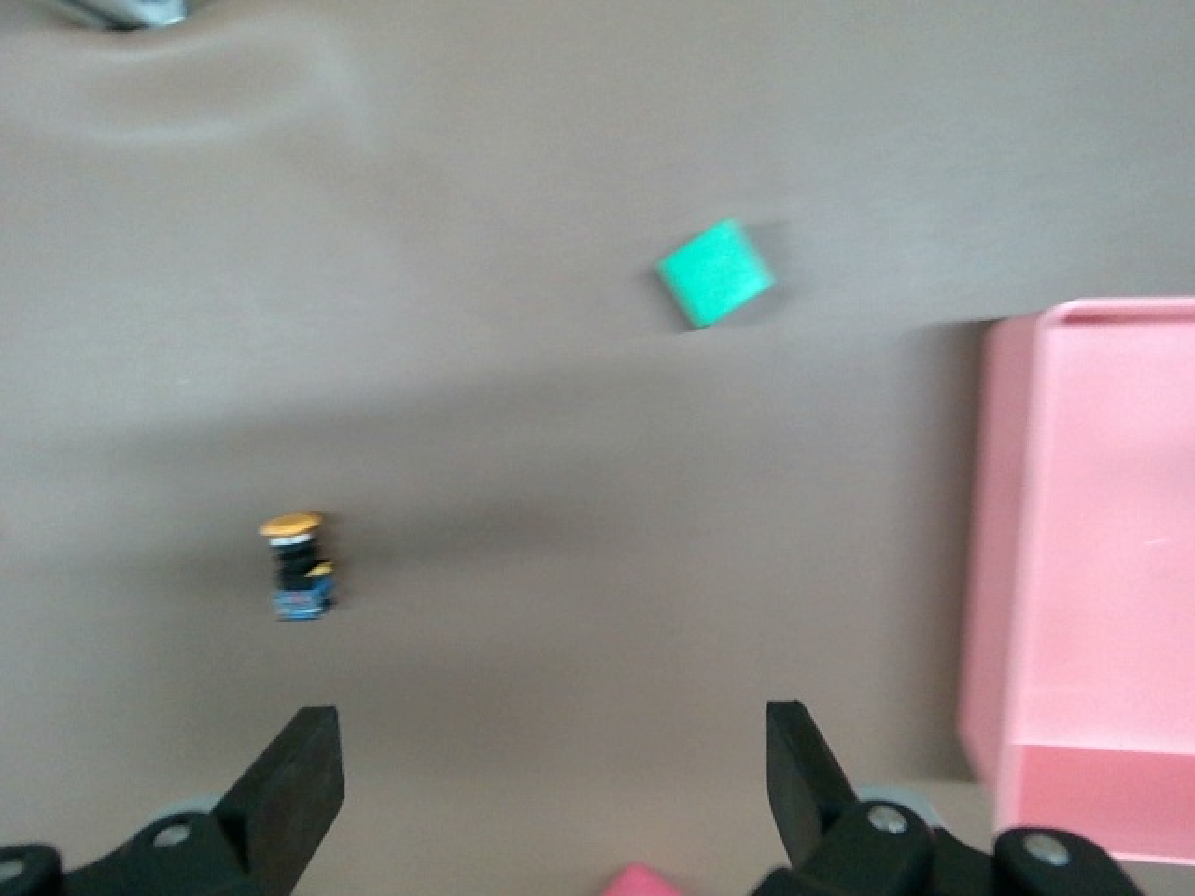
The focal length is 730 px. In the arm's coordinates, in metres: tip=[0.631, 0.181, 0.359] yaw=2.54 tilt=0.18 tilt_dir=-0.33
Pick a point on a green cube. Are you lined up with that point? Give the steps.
Green cube: pixel (716, 271)
Spot straight below the gripper: (670, 450)
Offset right in the image ≈ 0.031 m
Offset up in the image ≈ 0.121 m
Image right, in the arm's axes = (cos(yaw), sin(yaw)) = (cos(2.54), sin(2.54)) = (-0.824, 0.566)
Image up, in the arm's axes = (-sin(yaw), cos(yaw)) = (-0.566, -0.824)
Move = offset right × image right + offset up × image up = 0.031 × (-0.824, 0.566) + 0.121 × (-0.566, -0.824) = (-0.094, -0.082) m
Target = tip + move = (0.631, 0.181) + (-0.094, -0.082) = (0.537, 0.099) m
Length of the move = √((-0.094)² + (-0.082)²) = 0.125 m
Lined up (within 0.02 m)? 0.125 ≥ 0.02, so no
